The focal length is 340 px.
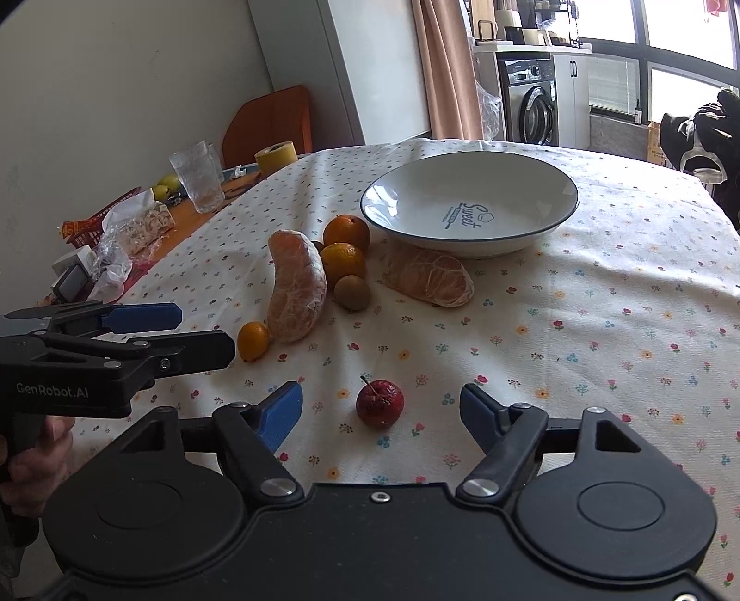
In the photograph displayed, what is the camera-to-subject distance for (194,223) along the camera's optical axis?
1.737ft

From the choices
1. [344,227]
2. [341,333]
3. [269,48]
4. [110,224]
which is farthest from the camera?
[269,48]

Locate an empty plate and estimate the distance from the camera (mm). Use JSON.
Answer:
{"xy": [470, 203], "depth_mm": 340}

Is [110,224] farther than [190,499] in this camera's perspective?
Yes

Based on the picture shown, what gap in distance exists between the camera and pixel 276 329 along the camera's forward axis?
24.3 cm

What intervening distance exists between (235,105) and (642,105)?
8.673ft

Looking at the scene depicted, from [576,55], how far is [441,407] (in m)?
2.618

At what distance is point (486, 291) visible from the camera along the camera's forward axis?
24.4 centimetres

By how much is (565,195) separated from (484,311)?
14.7cm

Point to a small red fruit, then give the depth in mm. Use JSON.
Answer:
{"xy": [379, 402], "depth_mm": 173}

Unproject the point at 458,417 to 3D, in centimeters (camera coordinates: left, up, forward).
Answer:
(-4.1, -5.9, 17.3)

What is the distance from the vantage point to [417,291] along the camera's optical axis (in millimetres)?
249

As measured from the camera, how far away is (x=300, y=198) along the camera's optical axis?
1.495 feet

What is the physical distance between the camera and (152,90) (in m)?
0.909

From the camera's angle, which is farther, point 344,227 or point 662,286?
point 344,227

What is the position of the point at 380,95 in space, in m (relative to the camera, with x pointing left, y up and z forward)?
(0.000, 0.703, 1.002)

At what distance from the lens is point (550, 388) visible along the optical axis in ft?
0.569

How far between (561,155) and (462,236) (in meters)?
0.286

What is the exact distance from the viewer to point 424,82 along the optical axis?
1086 millimetres

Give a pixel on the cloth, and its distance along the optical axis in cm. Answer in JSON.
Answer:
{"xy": [601, 323], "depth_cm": 19.5}
